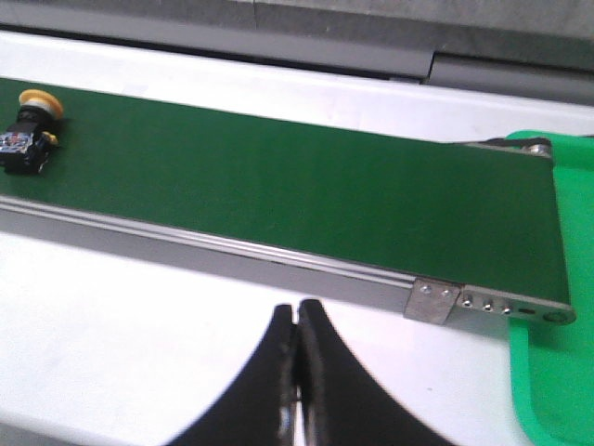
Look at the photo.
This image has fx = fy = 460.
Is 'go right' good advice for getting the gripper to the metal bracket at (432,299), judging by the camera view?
yes
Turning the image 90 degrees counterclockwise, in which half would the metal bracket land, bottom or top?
top
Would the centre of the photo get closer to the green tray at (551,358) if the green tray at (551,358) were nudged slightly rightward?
no
